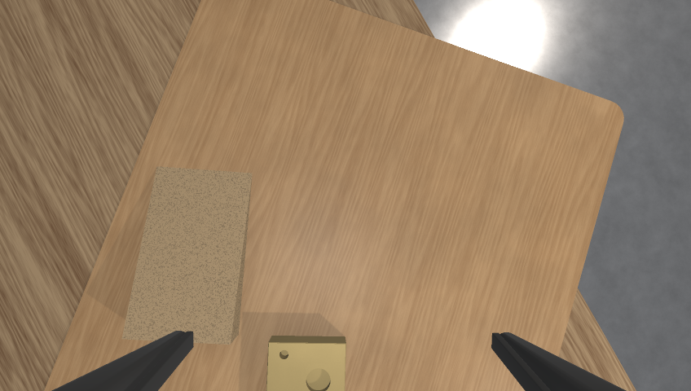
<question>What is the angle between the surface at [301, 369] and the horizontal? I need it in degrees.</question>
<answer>0 degrees</answer>
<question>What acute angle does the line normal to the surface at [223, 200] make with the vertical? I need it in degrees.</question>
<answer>11 degrees</answer>
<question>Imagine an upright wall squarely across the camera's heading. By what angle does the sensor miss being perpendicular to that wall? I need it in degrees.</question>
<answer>5 degrees</answer>
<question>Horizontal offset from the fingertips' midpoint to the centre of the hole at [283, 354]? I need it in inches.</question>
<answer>3 in</answer>
